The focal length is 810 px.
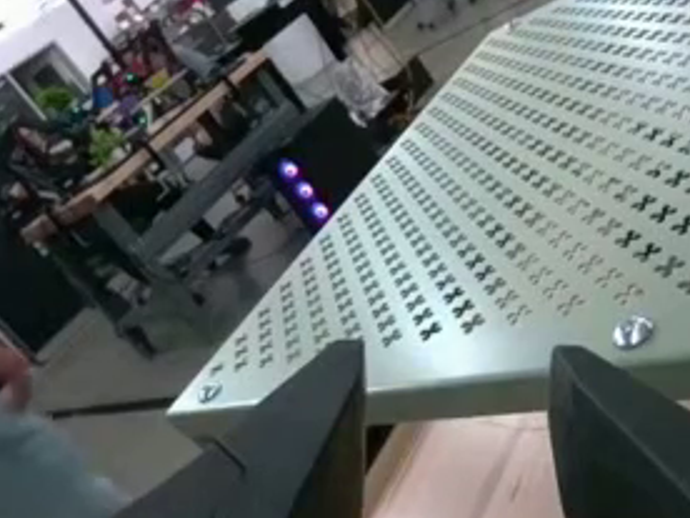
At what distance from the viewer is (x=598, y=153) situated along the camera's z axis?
26.0 centimetres

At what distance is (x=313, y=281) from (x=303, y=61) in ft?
14.870

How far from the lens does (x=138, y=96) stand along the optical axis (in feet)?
12.318

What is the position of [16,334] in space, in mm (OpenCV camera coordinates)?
(-1822, 416, 4635)

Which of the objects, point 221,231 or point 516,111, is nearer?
point 516,111

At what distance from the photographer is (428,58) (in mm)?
4775

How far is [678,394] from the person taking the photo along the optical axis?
0.163m

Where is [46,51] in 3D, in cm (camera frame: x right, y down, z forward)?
(-149.3, -104.4, 414.2)

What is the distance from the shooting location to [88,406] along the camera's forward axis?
3.868 m

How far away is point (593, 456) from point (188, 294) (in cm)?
376.3

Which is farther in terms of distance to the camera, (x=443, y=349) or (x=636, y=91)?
(x=636, y=91)

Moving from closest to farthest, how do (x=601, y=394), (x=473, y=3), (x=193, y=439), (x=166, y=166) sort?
1. (x=601, y=394)
2. (x=193, y=439)
3. (x=166, y=166)
4. (x=473, y=3)

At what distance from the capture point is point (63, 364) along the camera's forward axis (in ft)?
15.714

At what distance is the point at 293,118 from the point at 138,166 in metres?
0.816

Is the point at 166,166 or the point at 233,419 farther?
the point at 166,166

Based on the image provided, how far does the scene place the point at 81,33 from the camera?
421.5cm

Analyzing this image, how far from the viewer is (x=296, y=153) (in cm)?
379.6

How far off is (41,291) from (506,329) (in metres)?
4.861

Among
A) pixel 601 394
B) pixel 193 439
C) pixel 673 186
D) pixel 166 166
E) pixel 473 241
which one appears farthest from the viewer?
pixel 166 166

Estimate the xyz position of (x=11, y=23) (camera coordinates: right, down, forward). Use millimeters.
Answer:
(-1640, -1162, 4075)

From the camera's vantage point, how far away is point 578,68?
0.342 m

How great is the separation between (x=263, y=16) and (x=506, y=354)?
14.249 ft

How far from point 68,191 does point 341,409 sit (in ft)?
12.028
